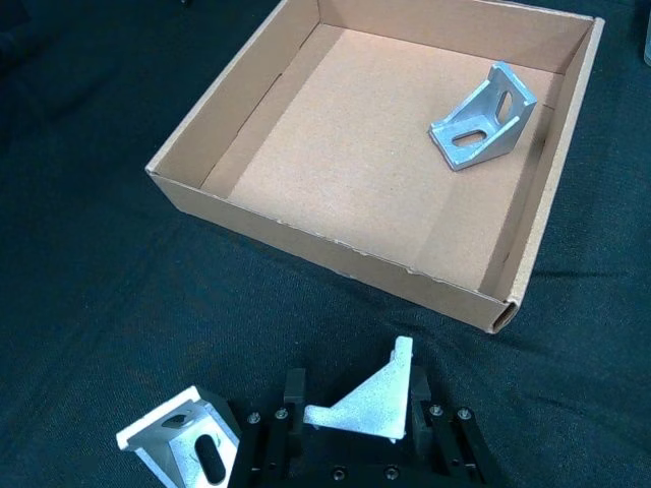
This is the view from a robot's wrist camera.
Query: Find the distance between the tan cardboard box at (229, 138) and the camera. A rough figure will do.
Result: 11 inches
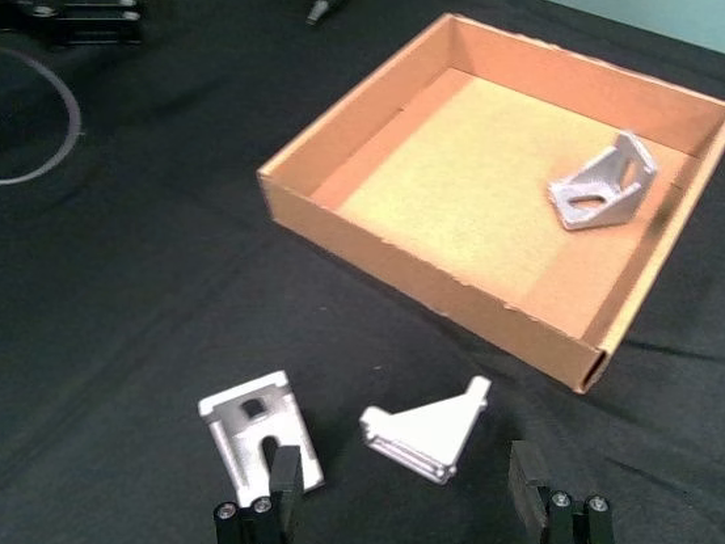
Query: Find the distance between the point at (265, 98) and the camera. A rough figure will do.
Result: 15 inches
